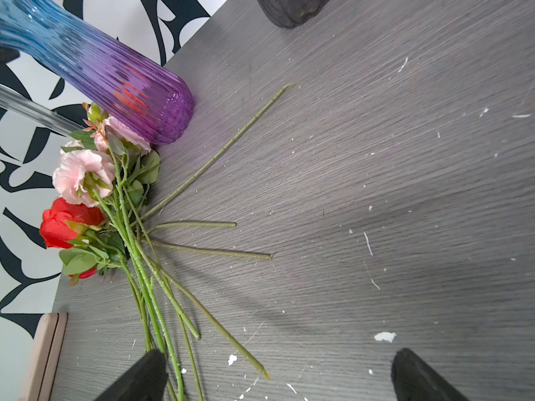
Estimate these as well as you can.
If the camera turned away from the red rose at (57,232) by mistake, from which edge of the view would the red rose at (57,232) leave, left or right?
left
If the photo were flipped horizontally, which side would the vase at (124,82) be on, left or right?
right
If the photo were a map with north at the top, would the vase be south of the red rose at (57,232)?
no
